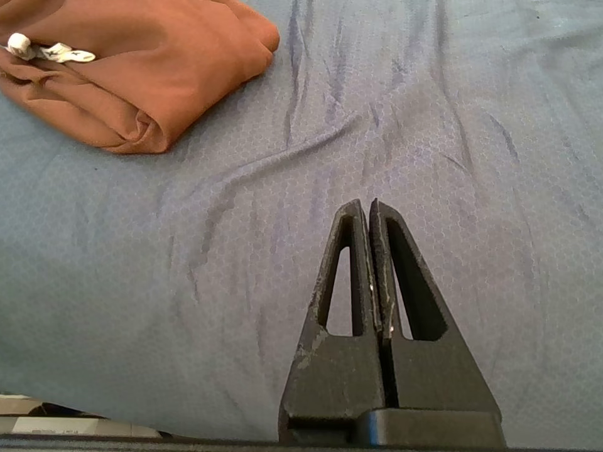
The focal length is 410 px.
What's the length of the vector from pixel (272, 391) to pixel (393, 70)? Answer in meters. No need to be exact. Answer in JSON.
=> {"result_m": 0.31}
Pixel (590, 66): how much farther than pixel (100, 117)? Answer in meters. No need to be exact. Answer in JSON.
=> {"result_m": 0.06}
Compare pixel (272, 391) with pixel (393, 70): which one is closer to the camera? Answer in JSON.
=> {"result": "pixel (272, 391)"}
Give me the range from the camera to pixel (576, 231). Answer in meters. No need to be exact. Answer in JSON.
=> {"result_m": 0.27}
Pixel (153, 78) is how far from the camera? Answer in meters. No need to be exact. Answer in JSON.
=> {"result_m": 0.32}
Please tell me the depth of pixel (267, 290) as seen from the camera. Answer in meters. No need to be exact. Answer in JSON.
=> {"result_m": 0.25}
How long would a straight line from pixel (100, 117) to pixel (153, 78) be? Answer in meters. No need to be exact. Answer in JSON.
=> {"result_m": 0.05}
